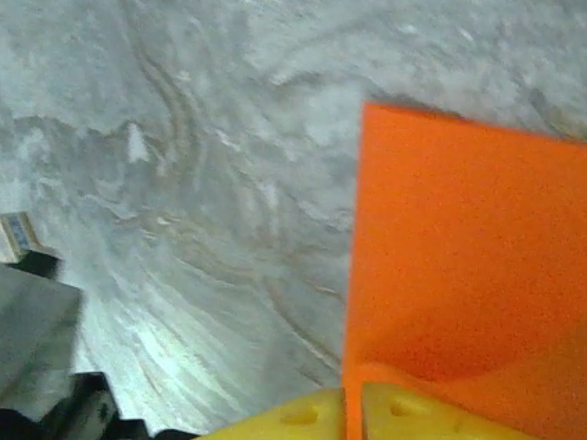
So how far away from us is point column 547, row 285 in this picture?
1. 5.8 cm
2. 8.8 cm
2
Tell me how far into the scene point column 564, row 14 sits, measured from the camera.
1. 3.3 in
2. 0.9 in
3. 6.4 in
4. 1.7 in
1
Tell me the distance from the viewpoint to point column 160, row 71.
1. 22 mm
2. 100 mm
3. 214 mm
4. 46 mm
3
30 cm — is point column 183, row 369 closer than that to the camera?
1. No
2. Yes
2
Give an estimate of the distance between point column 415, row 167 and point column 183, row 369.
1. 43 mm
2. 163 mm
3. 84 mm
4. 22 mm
2
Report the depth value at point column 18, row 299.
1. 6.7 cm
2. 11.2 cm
2
